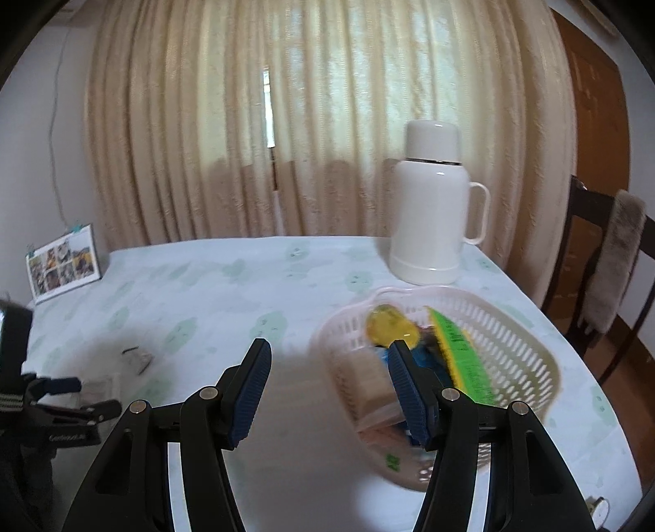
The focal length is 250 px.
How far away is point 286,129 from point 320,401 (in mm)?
858

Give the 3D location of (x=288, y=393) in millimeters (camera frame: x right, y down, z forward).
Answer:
(-36, 116, 210)

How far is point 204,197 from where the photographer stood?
2.973 feet

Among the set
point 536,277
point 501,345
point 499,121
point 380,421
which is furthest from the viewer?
point 536,277

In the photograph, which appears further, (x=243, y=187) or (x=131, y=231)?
(x=131, y=231)

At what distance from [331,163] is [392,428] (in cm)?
90.0

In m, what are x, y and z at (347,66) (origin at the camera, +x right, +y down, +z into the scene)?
(0.068, -0.708, 0.692)

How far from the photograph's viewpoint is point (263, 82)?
0.702 metres

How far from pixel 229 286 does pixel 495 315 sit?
37.0cm

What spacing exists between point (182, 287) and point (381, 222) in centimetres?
73.6

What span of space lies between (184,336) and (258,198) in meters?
0.685

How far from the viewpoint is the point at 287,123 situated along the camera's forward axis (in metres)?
0.783

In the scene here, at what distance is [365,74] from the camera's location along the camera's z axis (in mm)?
668

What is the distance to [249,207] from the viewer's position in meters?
0.904

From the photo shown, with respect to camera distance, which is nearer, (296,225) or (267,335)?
(267,335)

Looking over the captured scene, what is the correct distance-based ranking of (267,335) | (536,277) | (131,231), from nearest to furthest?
1. (267,335)
2. (536,277)
3. (131,231)

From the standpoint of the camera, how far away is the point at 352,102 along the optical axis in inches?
29.20

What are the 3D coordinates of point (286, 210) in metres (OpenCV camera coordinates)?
(-0.157, -0.215, 0.953)

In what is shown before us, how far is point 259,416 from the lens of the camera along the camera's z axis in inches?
7.30

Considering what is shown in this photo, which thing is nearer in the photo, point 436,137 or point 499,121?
point 436,137

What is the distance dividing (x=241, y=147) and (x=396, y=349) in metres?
0.905

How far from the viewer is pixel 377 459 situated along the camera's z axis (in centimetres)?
9.9

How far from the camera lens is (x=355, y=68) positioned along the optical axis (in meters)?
0.658
